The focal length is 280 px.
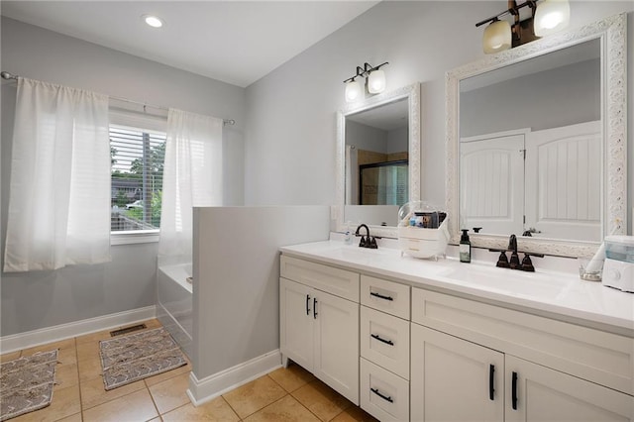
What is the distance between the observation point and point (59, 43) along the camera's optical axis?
7.88 feet

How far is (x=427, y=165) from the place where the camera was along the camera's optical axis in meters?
1.80

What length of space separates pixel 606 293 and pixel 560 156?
64 centimetres

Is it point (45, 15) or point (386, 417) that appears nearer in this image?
point (386, 417)

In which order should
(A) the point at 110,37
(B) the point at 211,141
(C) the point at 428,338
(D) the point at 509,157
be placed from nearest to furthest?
(C) the point at 428,338
(D) the point at 509,157
(A) the point at 110,37
(B) the point at 211,141

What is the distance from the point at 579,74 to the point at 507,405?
144 centimetres

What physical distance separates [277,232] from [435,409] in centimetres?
133

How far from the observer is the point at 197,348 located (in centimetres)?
169

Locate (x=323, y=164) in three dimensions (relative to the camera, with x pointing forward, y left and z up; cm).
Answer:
(249, -6, 41)

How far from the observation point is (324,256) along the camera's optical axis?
1.68 metres

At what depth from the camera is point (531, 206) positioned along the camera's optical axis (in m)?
1.40

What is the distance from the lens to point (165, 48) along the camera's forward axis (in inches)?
104

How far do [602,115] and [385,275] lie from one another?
1.17m

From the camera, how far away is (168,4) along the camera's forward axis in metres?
2.08

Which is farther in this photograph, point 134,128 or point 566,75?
point 134,128

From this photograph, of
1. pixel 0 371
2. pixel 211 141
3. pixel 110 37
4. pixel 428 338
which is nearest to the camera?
pixel 428 338

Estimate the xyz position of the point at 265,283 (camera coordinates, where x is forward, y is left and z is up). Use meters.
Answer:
(1.97, 0.36, -0.51)

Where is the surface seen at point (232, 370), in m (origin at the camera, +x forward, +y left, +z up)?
(1.81, 0.55, -1.03)

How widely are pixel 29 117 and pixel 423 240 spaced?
10.1 feet

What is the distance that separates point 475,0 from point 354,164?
1.22 meters

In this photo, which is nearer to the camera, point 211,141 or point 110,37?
point 110,37

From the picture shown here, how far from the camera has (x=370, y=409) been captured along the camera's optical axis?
144 centimetres

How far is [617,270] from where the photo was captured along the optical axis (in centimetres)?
104
